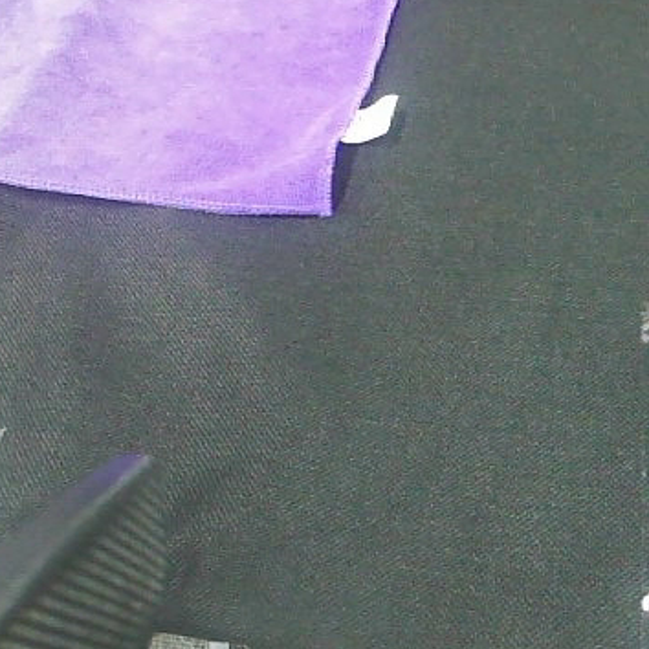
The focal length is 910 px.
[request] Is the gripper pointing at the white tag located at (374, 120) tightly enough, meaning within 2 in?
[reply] yep
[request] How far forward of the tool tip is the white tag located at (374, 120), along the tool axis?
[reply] 348 mm
